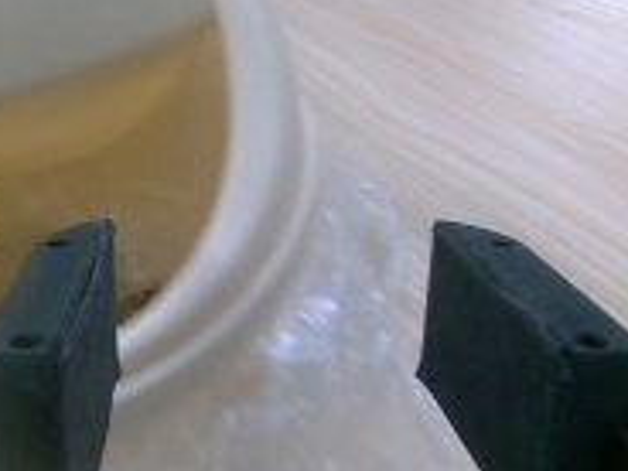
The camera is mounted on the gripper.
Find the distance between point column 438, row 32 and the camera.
Roughly 16 inches.
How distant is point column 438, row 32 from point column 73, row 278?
My estimate is 14 inches.
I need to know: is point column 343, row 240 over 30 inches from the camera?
no
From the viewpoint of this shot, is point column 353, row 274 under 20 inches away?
yes
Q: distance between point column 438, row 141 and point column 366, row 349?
roughly 5 inches
